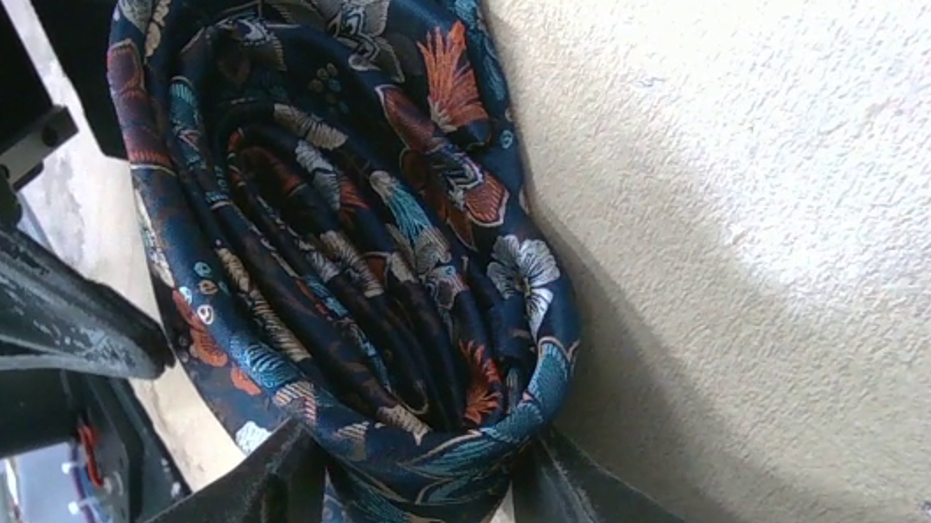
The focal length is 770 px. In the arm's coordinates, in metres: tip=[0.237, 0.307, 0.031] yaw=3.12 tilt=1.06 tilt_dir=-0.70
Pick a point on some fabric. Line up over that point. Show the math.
Fabric: pixel (352, 252)
Going straight down, the gripper lands at: (502, 397)
Error right in the picture ≈ -0.016 m
Error up in the picture ≈ 0.031 m
Picture right, in the arm's axes = (cos(yaw), sin(yaw)) = (cos(3.12), sin(3.12)) = (-1.000, 0.022)
Picture up, in the arm's axes = (-sin(yaw), cos(yaw)) = (-0.022, -1.000)
Move = error right × picture right + error up × picture up = -0.016 × (-1.000, 0.022) + 0.031 × (-0.022, -1.000) = (0.015, -0.031) m
New position = tip + move = (0.237, 0.307) + (0.015, -0.031) = (0.252, 0.276) m
Length of the move = √(0.015² + (-0.031)²) = 0.034 m
Lined up before the move (within 0.02 m)? 0.034 ≥ 0.02, so no
